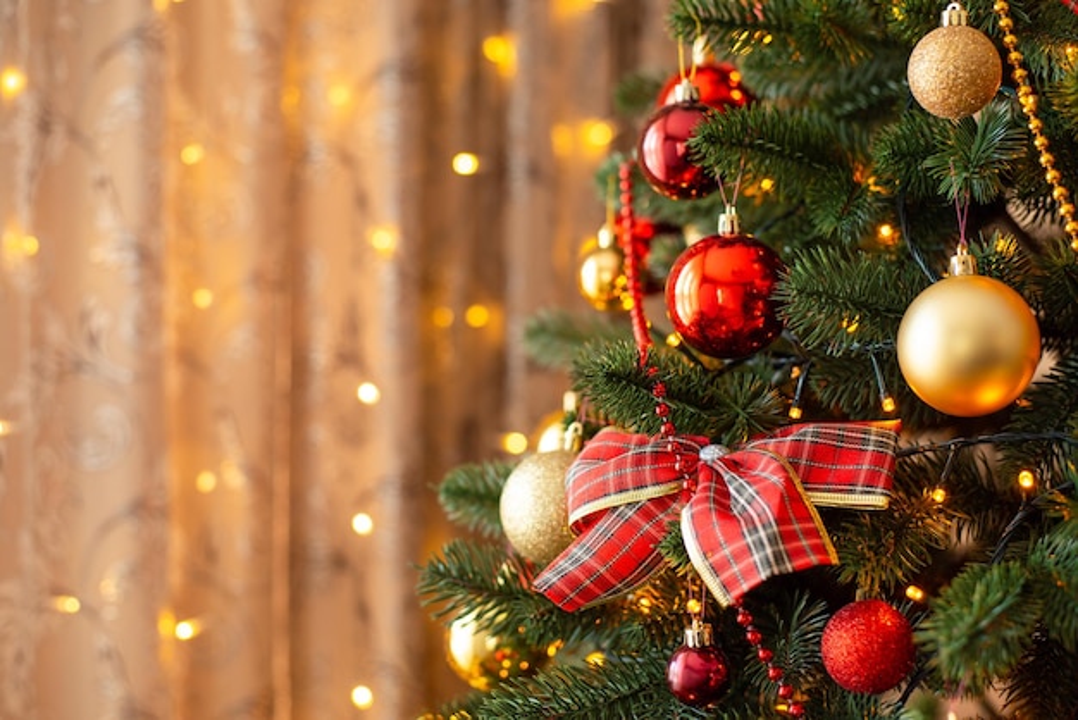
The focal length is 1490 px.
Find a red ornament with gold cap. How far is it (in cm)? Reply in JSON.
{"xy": [725, 291], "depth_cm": 69.9}
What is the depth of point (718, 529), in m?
0.641
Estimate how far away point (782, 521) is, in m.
0.636
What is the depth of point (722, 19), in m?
0.739
